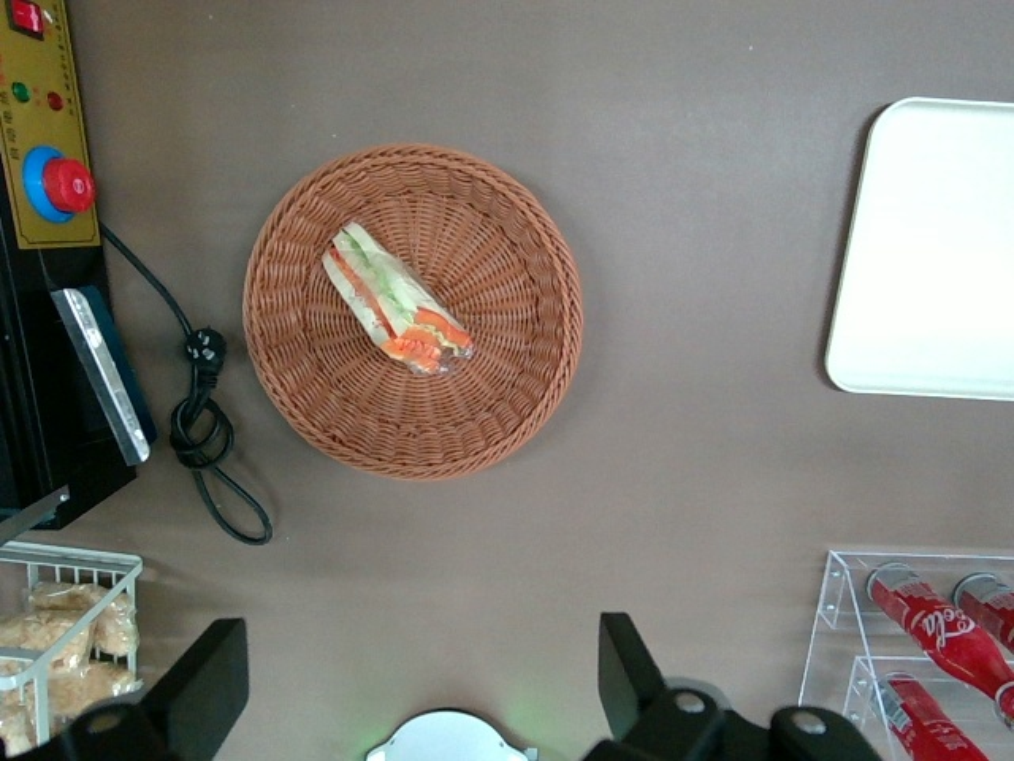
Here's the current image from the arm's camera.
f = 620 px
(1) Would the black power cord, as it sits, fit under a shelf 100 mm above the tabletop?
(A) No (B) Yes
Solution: (B) Yes
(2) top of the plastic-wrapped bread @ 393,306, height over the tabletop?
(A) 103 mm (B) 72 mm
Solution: (B) 72 mm
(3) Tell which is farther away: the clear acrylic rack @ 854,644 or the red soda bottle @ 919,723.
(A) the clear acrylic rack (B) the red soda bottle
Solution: (A) the clear acrylic rack
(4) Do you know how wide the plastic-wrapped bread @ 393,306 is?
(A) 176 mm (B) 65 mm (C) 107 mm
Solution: (B) 65 mm
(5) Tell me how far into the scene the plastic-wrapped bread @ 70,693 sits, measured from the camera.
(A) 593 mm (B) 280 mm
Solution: (A) 593 mm
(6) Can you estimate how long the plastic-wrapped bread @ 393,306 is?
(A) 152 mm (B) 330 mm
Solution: (A) 152 mm
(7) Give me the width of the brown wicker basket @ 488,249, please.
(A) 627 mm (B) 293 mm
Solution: (B) 293 mm
